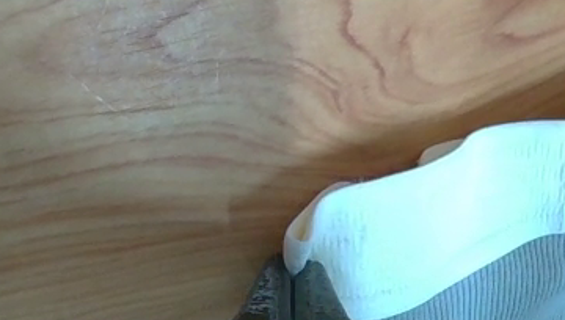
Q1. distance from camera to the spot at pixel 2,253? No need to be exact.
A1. Looking through the camera, the spot at pixel 2,253 is about 12 cm away.

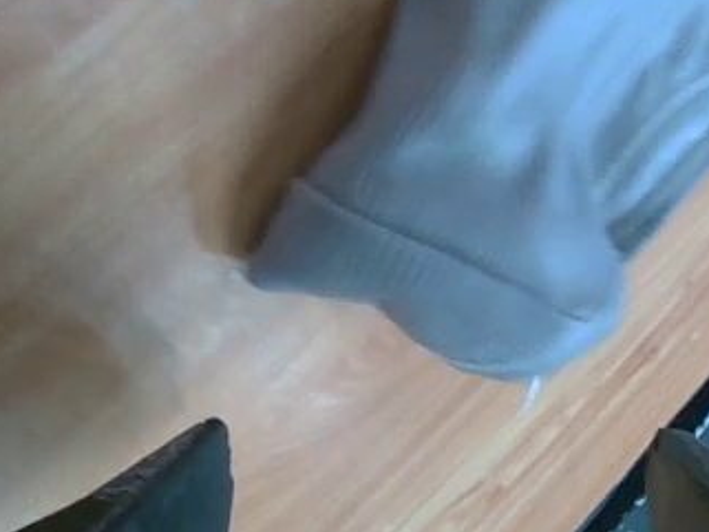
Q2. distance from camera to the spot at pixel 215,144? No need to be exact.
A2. Looking through the camera, the spot at pixel 215,144 is about 14 cm away.

